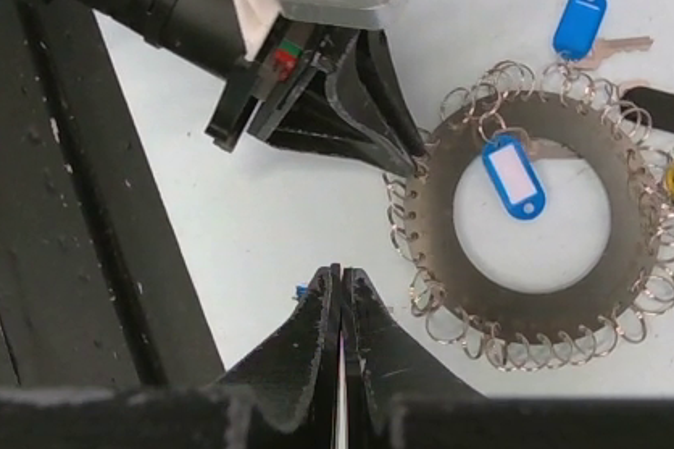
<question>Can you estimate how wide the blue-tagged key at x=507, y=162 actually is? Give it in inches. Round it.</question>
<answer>1 inch</answer>
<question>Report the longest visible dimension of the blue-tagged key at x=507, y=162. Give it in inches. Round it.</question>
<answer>2 inches</answer>
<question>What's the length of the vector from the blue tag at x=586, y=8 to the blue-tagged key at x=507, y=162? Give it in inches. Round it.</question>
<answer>4 inches</answer>
